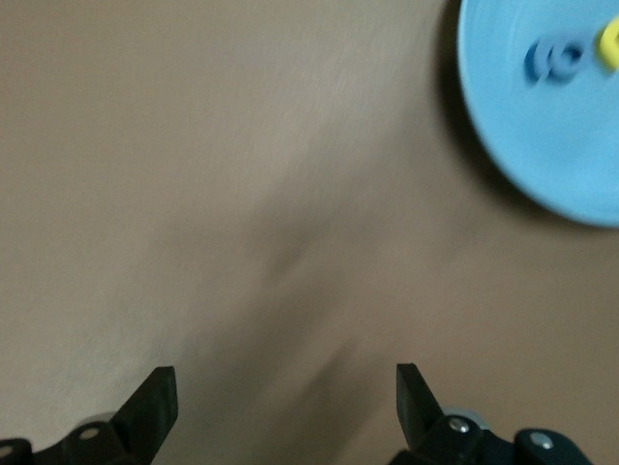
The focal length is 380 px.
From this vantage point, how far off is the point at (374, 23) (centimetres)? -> Its depth is about 21.1 centimetres.
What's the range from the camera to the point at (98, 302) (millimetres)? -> It's about 221 millimetres away.
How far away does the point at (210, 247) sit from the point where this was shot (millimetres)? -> It's about 221 millimetres away.
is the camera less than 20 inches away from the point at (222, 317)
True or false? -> True.
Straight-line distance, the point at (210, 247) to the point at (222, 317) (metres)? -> approx 0.043 metres
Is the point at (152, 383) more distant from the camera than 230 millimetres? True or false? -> False.
